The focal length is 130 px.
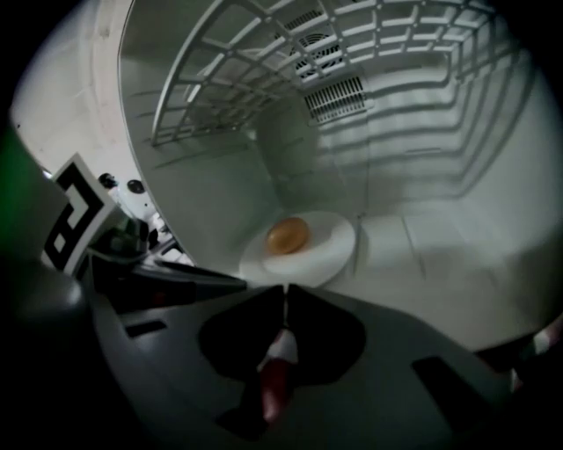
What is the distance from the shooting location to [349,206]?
218 millimetres

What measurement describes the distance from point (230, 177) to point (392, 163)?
0.831 feet

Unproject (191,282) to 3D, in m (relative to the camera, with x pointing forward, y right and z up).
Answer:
(0.078, -0.066, -0.043)

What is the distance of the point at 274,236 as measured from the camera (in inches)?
6.05

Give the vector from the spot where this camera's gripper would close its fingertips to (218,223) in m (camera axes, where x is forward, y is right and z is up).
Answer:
(0.082, -0.093, 0.050)

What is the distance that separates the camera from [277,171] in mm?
256

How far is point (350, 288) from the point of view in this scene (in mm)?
104

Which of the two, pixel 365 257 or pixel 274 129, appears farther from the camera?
pixel 274 129

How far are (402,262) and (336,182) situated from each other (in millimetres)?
158

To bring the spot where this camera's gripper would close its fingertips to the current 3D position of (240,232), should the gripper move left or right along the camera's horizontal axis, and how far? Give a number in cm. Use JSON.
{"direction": "left", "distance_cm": 6.8}

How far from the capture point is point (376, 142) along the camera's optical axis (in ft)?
0.494

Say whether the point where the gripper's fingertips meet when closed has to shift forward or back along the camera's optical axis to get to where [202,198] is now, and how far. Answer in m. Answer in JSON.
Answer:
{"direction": "forward", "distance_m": 0.062}

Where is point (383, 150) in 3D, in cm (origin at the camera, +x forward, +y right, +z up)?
(15.1, 14.1, 10.2)

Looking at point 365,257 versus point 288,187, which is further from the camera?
point 288,187

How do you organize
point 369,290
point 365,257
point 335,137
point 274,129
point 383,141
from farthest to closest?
point 274,129 → point 335,137 → point 383,141 → point 365,257 → point 369,290

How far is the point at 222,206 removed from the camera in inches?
7.61

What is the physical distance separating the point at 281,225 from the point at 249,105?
0.170 meters

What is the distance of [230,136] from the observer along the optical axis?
0.661 feet

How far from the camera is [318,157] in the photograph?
206 mm

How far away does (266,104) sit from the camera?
0.522 feet

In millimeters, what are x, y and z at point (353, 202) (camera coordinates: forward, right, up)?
(216, 120, 34)

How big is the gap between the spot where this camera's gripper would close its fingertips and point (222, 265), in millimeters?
121

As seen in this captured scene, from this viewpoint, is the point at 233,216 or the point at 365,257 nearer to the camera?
the point at 365,257

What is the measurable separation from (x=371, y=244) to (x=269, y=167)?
22.6 centimetres

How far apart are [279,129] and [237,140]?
0.254 ft

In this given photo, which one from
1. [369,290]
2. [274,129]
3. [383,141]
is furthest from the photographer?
[274,129]

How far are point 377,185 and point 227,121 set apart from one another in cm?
25.5
